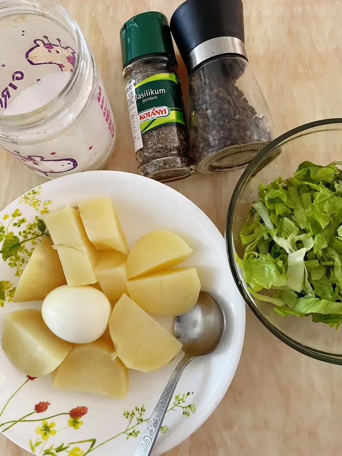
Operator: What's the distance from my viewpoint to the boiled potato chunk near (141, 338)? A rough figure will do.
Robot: Depth: 15 inches.
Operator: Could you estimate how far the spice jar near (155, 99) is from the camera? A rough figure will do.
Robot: I'd say 15 inches.
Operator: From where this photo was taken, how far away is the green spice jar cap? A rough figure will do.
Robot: Maybe 15 inches.
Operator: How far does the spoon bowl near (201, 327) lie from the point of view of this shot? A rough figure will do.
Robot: Approximately 15 inches.
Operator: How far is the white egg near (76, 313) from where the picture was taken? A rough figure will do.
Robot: The depth is 15 inches.
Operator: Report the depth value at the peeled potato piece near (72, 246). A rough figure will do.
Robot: I'd say 15 inches.
